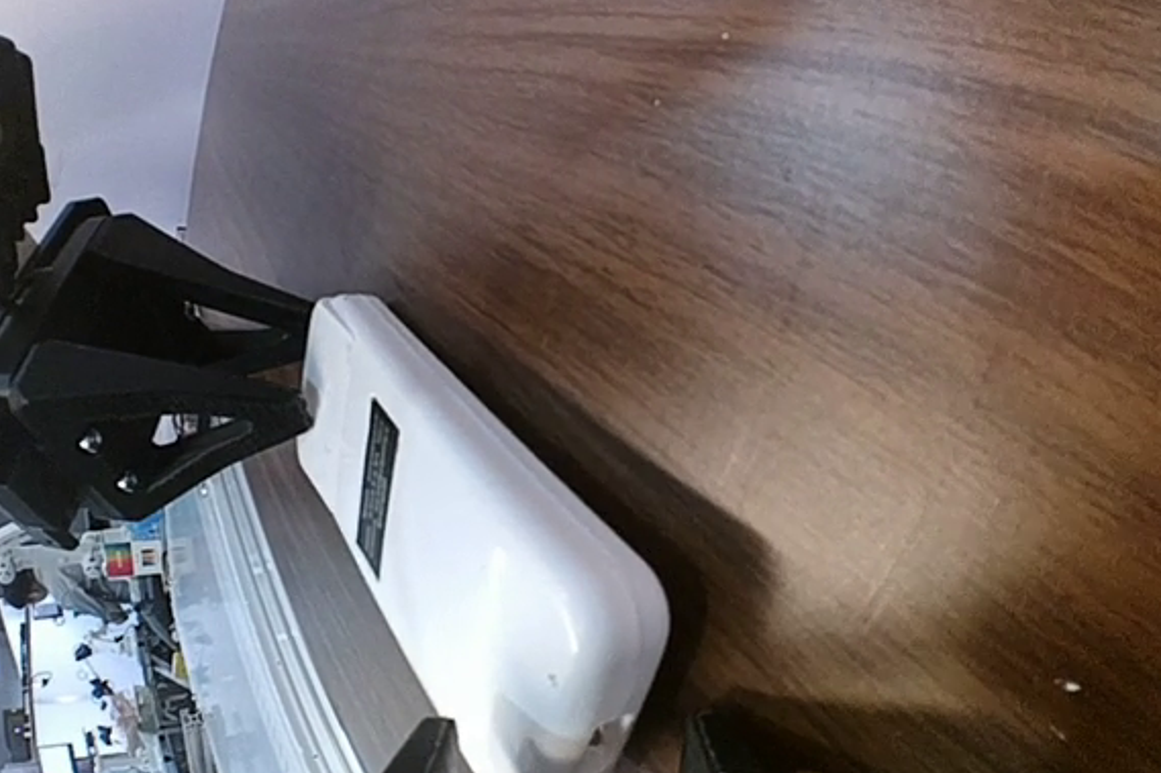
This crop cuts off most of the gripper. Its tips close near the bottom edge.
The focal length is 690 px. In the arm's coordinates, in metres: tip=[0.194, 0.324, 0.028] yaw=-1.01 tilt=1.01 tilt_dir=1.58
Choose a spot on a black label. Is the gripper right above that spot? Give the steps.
Black label: pixel (380, 449)
Spot straight below the gripper: (571, 749)
Gap right in the picture ~ -0.058 m
Gap up in the picture ~ 0.043 m
Picture right, in the arm's axes = (cos(yaw), sin(yaw)) = (cos(-1.01), sin(-1.01)) = (0.532, -0.847)
Picture up, in the arm's axes = (-sin(yaw), cos(yaw)) = (0.847, 0.532)
Move = gap right * picture right + gap up * picture up = -0.058 * (0.532, -0.847) + 0.043 * (0.847, 0.532) = (0.006, 0.072) m
Target = tip + move = (0.194, 0.324) + (0.006, 0.072) = (0.200, 0.396) m
Distance to move = sqrt(0.006**2 + 0.072**2) = 0.072 m
Lined up (within 0.02 m)? 0.072 >= 0.02, so no
